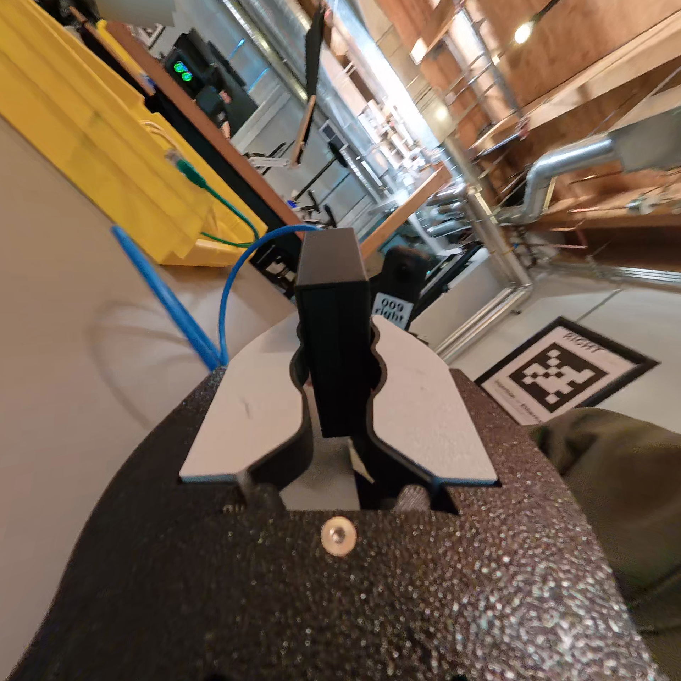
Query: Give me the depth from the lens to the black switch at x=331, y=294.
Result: 3.6 in
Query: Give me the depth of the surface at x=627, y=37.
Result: 80.3 in
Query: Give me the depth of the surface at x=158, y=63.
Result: 22.1 in
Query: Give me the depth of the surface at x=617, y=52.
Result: 81.1 in
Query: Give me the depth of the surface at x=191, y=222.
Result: 12.2 in
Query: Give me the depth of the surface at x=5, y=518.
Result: 4.1 in
